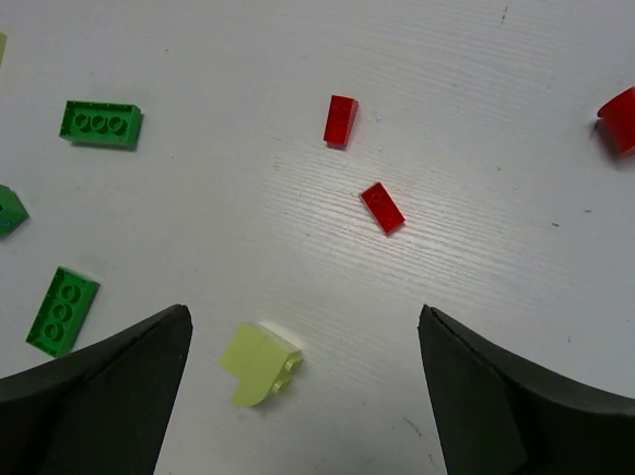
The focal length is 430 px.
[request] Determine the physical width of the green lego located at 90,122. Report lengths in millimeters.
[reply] 34 millimeters.
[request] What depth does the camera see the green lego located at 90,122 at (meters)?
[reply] 0.343 meters.
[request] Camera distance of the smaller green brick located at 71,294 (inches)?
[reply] 13.1 inches.
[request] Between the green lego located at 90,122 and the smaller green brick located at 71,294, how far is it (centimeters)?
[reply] 13.9 centimeters.
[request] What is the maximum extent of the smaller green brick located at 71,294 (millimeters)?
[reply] 64 millimeters.
